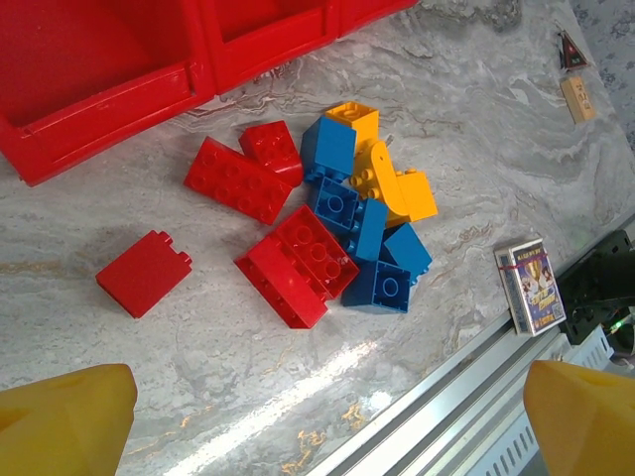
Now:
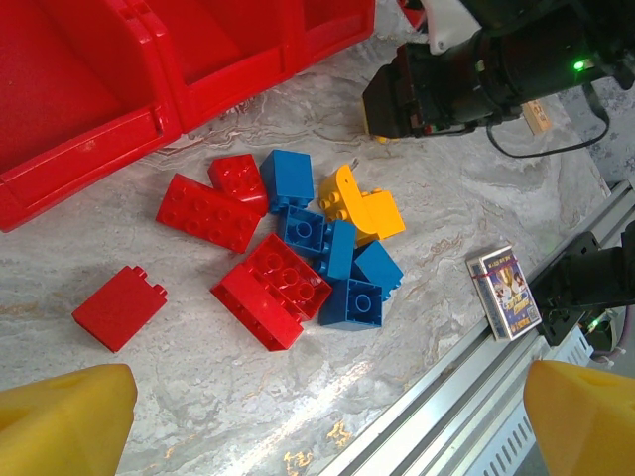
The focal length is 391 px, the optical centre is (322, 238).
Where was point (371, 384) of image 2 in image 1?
[389, 369]
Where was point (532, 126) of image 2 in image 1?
[574, 114]
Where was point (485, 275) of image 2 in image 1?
[513, 267]
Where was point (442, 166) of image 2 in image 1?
[477, 149]
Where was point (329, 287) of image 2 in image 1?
[356, 267]
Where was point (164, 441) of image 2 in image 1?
[180, 410]
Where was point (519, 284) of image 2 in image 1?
[547, 279]
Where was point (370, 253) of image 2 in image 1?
[400, 235]
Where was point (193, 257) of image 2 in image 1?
[219, 226]
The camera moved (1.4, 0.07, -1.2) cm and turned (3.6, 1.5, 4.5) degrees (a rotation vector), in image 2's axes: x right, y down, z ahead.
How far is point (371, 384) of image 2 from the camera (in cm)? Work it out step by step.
Same point in image 1: (389, 369)
Lens distortion: small
Without the rotation = (389, 369) rotated by (-3.6, -1.5, -4.5) degrees = (391, 391)
Disparity in x = 391 - 371 = 20 px
Pixels from centre = 391 - 322 = 69 px
Depth = (focal length * move right - pixels from centre * move ahead) / disparity = (391 * 1.4 - 69 * (-1.2)) / 20 = (547.4 - (-82.8)) / 20 = 630.2 / 20 = 31.5 cm
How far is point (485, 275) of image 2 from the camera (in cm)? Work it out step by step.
Same point in image 1: (513, 267)
Lens distortion: small
Without the rotation = (513, 267) rotated by (-3.6, -1.5, -4.5) degrees = (504, 277)
Disparity in x = 504 - 485 = 19 px
Pixels from centre = 504 - 322 = 182 px
Depth = (focal length * move right - pixels from centre * move ahead) / disparity = (391 * 1.4 - 182 * (-1.2)) / 19 = (547.4 - (-218.4)) / 19 = 765.8 / 19 = 40.3 cm
